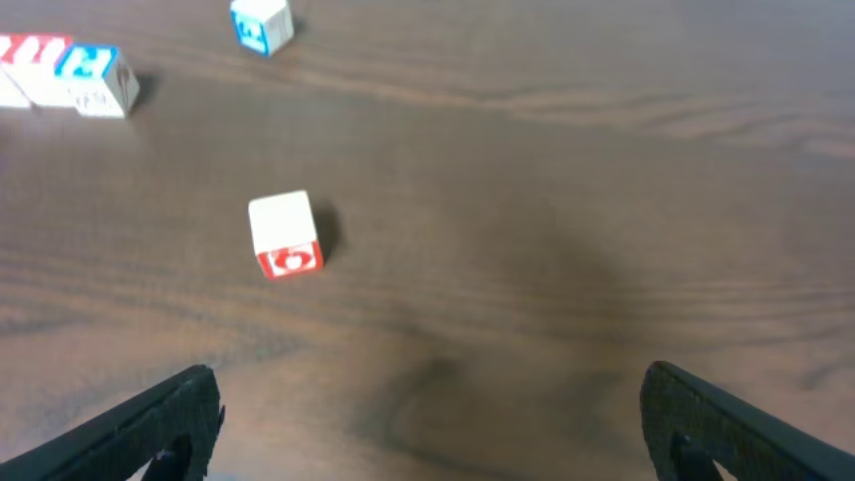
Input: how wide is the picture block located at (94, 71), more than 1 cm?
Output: yes
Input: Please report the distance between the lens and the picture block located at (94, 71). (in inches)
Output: About 10.1 in from the camera.
